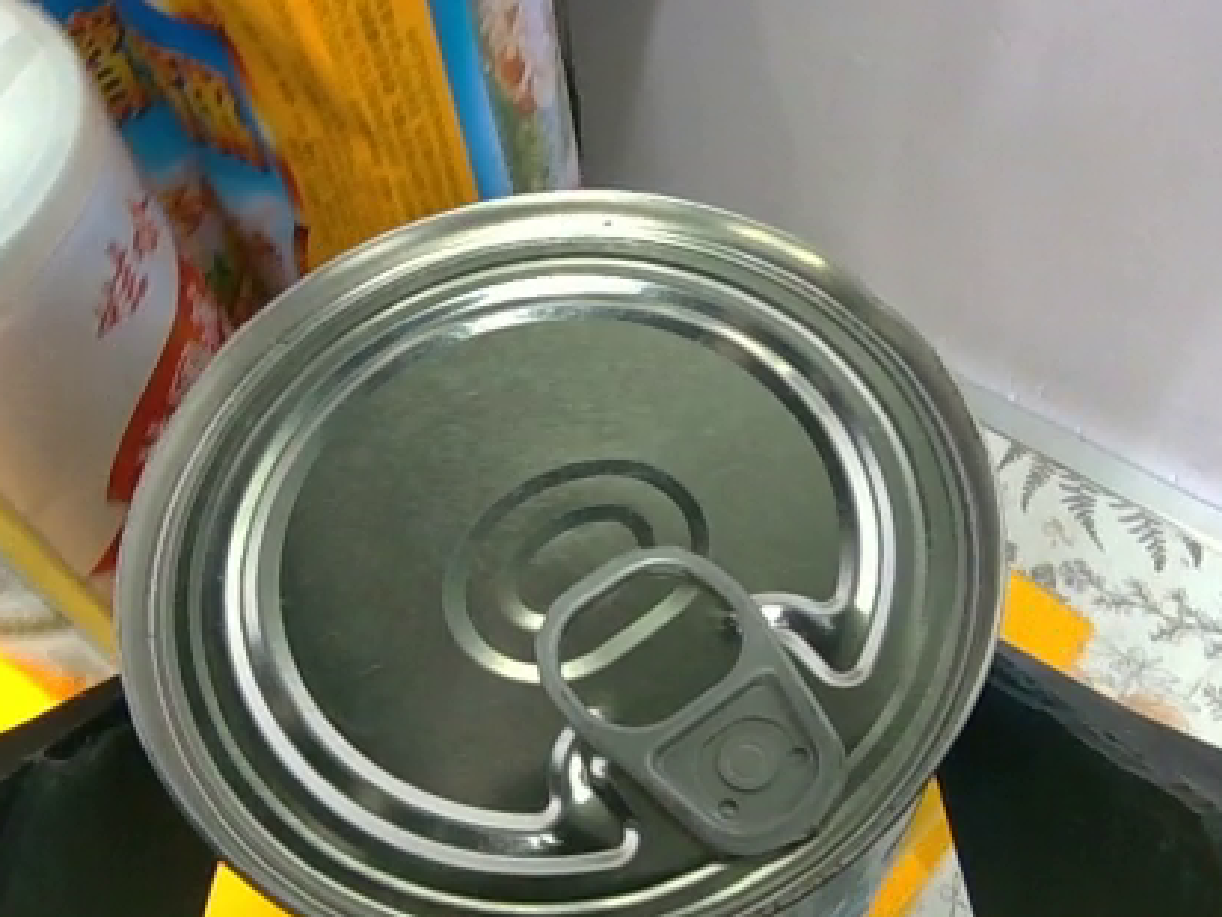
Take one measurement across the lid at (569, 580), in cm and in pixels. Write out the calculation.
Physical size ≈ 8.0 cm
Opposite edges: (120, 580), (1001, 580)
Apparent size = 1001 - 120 = 881 px
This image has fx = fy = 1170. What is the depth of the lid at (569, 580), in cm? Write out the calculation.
Distance = focal length · physical size / apparent size = 1170 · 8.0 / 881 = 10.6 cm
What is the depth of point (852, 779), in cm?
9.9
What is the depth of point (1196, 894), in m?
0.08
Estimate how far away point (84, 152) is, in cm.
14.0
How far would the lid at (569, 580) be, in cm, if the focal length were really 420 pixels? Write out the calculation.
Distance = focal length · physical size / apparent size = 420 · 8.0 / 881 = 3.8 cm
